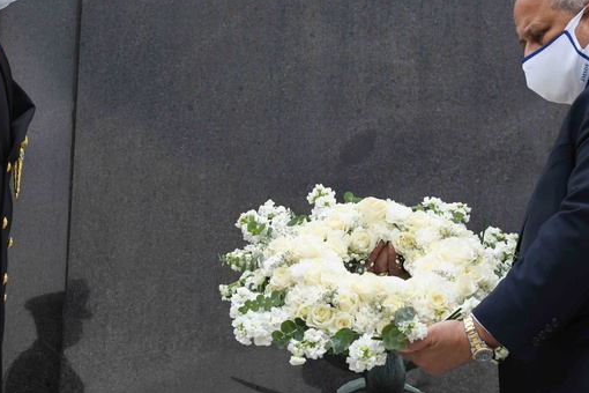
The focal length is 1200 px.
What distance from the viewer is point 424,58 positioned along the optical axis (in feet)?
15.1

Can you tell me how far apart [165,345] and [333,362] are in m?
0.81

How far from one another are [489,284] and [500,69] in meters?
1.58

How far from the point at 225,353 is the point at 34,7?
1459 mm

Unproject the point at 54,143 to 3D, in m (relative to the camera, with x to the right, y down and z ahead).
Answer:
(-0.87, -0.19, 4.38)

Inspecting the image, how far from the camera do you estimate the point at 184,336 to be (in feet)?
14.0

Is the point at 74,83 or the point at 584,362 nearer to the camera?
the point at 584,362

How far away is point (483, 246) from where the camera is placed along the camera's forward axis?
3435 mm

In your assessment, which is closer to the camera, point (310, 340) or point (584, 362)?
point (584, 362)

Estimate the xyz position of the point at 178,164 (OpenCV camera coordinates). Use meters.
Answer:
(-0.42, -0.12, 4.39)

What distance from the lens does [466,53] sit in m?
4.64

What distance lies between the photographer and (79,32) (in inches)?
175

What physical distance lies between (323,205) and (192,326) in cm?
84

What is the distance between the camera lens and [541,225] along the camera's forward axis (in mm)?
2612

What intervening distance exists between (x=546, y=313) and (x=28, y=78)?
253 cm

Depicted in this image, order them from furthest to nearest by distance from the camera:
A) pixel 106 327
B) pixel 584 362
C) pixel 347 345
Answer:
pixel 106 327
pixel 347 345
pixel 584 362

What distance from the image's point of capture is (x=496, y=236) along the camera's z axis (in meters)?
3.51

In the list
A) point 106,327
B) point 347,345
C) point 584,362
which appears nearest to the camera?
point 584,362

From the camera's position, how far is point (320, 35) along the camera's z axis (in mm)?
4578

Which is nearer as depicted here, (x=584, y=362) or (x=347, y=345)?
(x=584, y=362)

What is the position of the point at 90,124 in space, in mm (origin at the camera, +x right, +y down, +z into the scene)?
(-741, -263, 4382)

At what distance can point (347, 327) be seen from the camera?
3.17m

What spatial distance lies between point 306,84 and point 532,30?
1703mm
